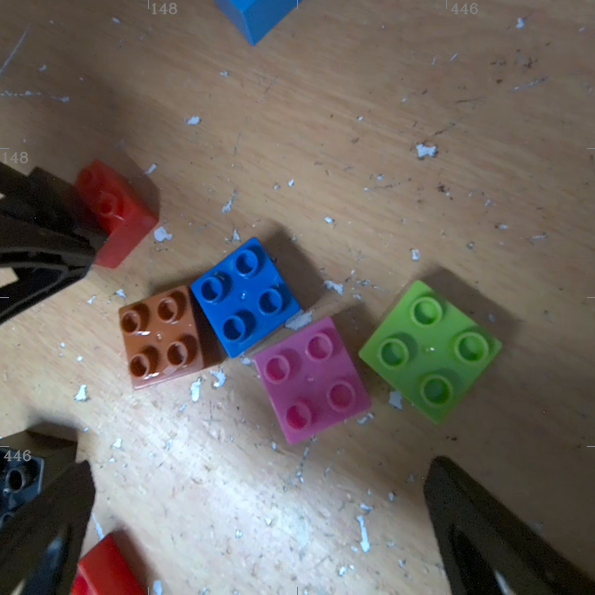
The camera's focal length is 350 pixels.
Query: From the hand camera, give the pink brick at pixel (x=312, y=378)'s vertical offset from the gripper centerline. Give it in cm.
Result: Up: 0.5 centimetres.
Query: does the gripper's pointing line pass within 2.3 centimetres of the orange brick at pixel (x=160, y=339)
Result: No.
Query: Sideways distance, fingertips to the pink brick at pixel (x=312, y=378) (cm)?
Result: Right: 2.1 centimetres.
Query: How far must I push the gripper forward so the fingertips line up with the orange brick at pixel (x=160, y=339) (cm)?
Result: 4.9 centimetres.
